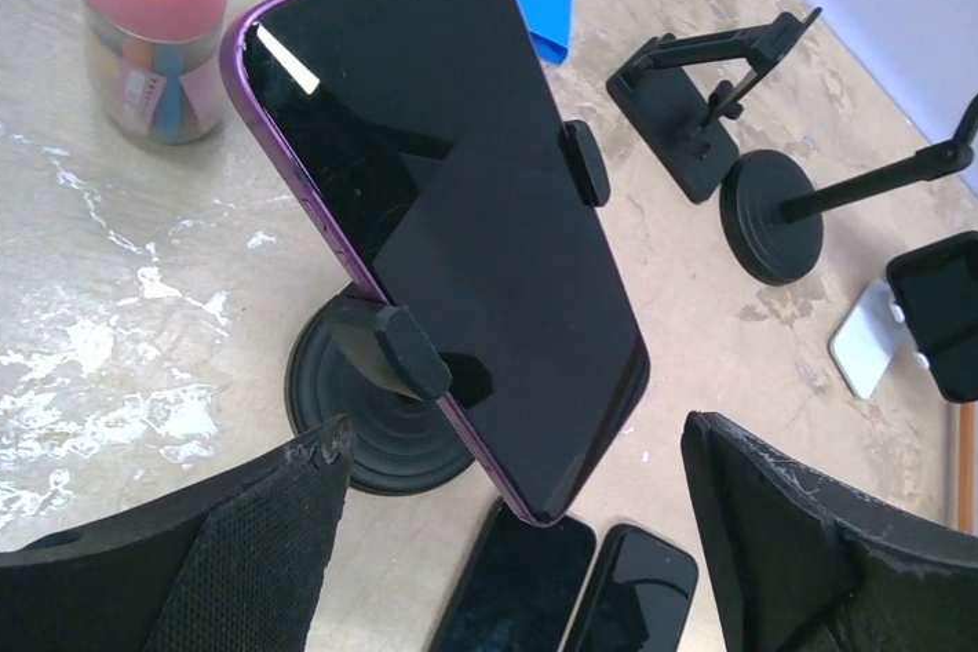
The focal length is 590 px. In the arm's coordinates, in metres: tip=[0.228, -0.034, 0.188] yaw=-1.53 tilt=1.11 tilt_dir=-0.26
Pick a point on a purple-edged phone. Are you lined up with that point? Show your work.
Purple-edged phone: at (387, 87)
Spot straight below the gripper: (522, 427)
Offset right in the picture ≈ -0.048 m
Offset up in the picture ≈ 0.061 m
Picture right, in the arm's axes = (cos(yaw), sin(yaw)) = (cos(-1.53), sin(-1.53)) = (0.041, -0.999)
Picture up, in the arm's axes = (-sin(yaw), cos(yaw)) = (0.999, 0.041)
Move = offset right * picture right + offset up * picture up = -0.048 * (0.041, -0.999) + 0.061 * (0.999, 0.041) = (0.059, 0.050) m
New position = tip + move = (0.228, -0.034) + (0.059, 0.050) = (0.287, 0.016) m
Length of the move = sqrt(0.059^2 + 0.050^2) = 0.077 m
Lined up (within 0.02 m)? 0.077 >= 0.02, so no
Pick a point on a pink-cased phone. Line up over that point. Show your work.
Pink-cased phone: at (258, 121)
Spot straight below the gripper: (522, 427)
Offset right in the picture ≈ -0.068 m
Offset up in the picture ≈ 0.048 m
Picture right, in the arm's axes = (cos(yaw), sin(yaw)) = (cos(-1.53), sin(-1.53)) = (0.041, -0.999)
Picture up, in the arm's axes = (-sin(yaw), cos(yaw)) = (0.999, 0.041)
Move = offset right * picture right + offset up * picture up = -0.068 * (0.041, -0.999) + 0.048 * (0.999, 0.041) = (0.045, 0.070) m
New position = tip + move = (0.228, -0.034) + (0.045, 0.070) = (0.273, 0.036) m
Length of the move = sqrt(0.045^2 + 0.070^2) = 0.083 m
Lined up already (within 0.02 m)? 0.083 >= 0.02, so no
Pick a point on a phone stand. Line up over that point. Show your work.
Phone stand: at (773, 207)
Spot straight below the gripper: (522, 427)
Offset right in the picture ≈ 0.303 m
Offset up in the picture ≈ 0.179 m
Picture right, in the arm's axes = (cos(yaw), sin(yaw)) = (cos(-1.53), sin(-1.53)) = (0.041, -0.999)
Picture up, in the arm's axes = (-sin(yaw), cos(yaw)) = (0.999, 0.041)
Move = offset right * picture right + offset up * picture up = 0.303 * (0.041, -0.999) + 0.179 * (0.999, 0.041) = (0.191, -0.295) m
New position = tip + move = (0.228, -0.034) + (0.191, -0.295) = (0.419, -0.329) m
Length of the move = sqrt(0.191^2 + (-0.295)^2) = 0.351 m
Lined up already (within 0.02 m)? 0.351 >= 0.02, so no
